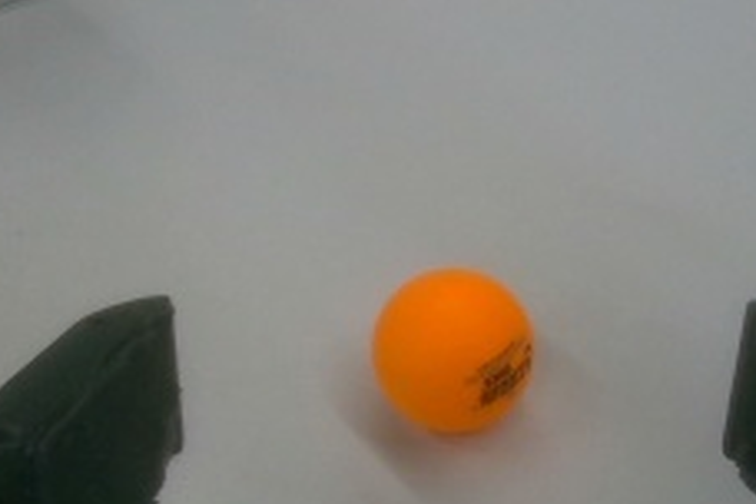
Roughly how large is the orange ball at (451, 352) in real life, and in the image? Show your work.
True size: about 3.7 cm
Opposite edges: (397, 407), (509, 294)
Apparent size = sqrt((509 - 397)^2 + (407 - 294)^2) = 159 px
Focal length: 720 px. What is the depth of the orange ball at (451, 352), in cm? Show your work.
Depth = focal length * true size / apparent size = 720 * 3.7 / 159 = 16.8 cm
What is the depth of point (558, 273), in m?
0.227
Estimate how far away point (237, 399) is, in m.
0.197
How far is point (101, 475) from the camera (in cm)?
7.4
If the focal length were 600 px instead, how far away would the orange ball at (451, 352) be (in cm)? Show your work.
Depth = focal length * true size / apparent size = 600 * 3.7 / 159 = 14.0 cm
